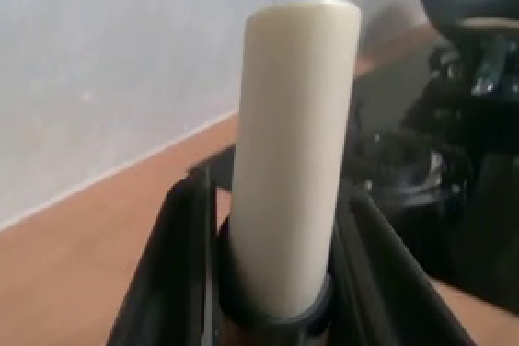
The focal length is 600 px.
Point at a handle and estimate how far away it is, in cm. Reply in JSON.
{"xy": [490, 70], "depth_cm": 74.1}
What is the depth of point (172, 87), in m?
0.733
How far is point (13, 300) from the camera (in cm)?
56.1
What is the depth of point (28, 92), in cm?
63.5
